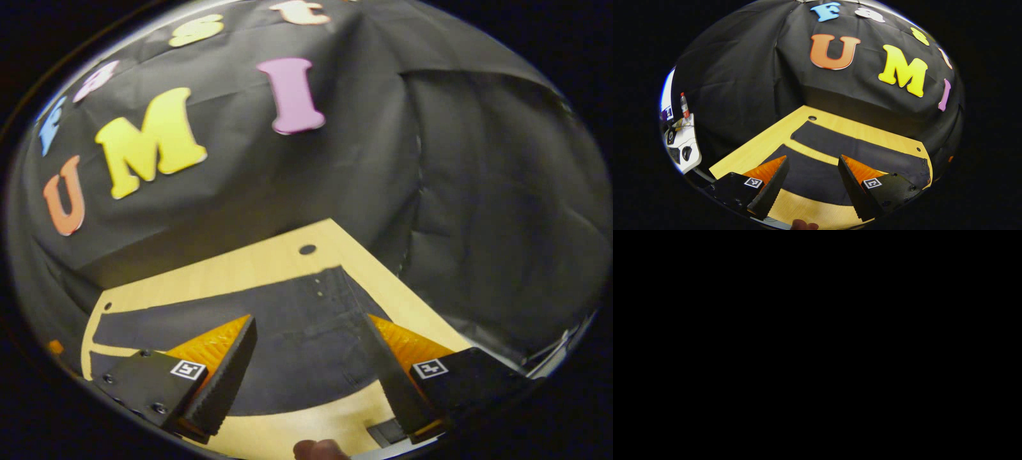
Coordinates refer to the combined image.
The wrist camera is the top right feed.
<question>How far into the scene is the wooden worktop near 763,144, counting from the camera?</question>
<answer>34.0 cm.</answer>
<question>I'm trying to figure out if the surface at 814,180 or the jeans near 856,150 is closer to the camera. Which?</question>
<answer>The surface at 814,180.</answer>
<question>Camera-to-surface at 880,108 range?</question>
<answer>54.5 cm.</answer>
